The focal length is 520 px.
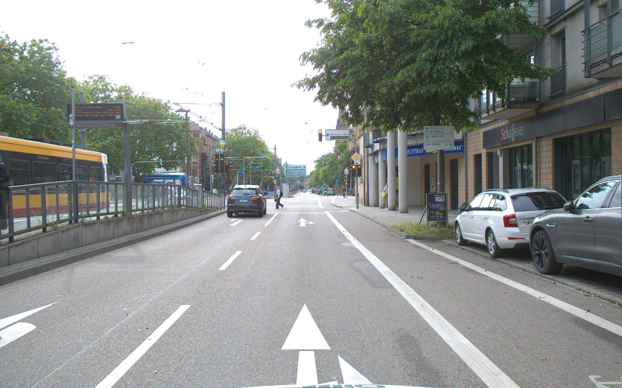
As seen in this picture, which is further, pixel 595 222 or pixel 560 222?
pixel 560 222

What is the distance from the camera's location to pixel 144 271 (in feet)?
31.1

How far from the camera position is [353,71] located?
15.7 m

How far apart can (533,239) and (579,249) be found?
1.75 m

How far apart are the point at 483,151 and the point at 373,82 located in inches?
497

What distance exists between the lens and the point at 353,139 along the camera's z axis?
45812 millimetres

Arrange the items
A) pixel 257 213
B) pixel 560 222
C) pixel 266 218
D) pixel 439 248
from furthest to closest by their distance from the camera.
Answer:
pixel 257 213
pixel 266 218
pixel 439 248
pixel 560 222

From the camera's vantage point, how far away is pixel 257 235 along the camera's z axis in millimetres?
17007

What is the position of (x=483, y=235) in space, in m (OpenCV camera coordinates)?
(4.01, 1.01, 12.50)

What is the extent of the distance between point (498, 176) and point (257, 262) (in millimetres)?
18596

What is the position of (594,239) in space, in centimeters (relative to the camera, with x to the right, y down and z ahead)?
(423, 71, 796)

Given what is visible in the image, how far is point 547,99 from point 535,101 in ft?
1.53

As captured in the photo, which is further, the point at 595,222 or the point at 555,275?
the point at 555,275

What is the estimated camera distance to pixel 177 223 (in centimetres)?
2032

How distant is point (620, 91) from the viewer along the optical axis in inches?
586

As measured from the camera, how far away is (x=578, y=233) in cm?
833

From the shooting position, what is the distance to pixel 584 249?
8.11 meters

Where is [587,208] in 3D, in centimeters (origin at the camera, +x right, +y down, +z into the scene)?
(427, 26, 824)

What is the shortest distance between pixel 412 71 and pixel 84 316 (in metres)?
10.7

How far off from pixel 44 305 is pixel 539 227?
8231 mm

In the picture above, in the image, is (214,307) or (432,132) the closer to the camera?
(214,307)

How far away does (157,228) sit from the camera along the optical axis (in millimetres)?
17822

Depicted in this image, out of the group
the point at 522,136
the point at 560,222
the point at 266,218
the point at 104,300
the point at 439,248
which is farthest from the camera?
the point at 266,218
